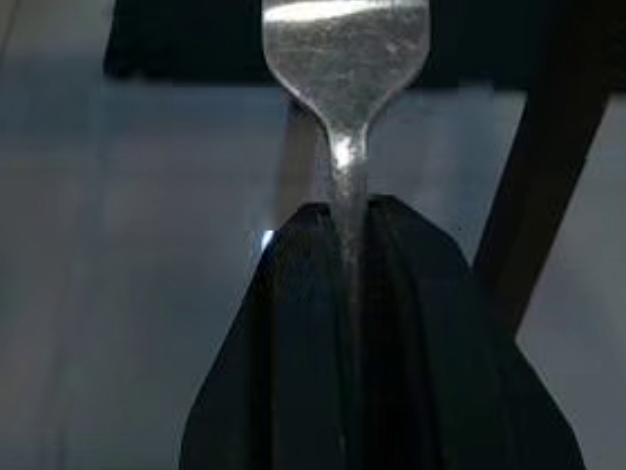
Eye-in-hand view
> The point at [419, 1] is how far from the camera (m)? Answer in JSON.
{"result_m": 0.122}
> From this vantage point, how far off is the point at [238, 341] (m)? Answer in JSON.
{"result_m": 0.088}
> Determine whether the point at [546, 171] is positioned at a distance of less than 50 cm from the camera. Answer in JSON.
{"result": false}
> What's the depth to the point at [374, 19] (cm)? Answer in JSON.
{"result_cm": 12.0}
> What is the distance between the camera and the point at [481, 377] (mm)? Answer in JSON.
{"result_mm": 78}
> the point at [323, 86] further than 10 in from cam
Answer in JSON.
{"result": false}
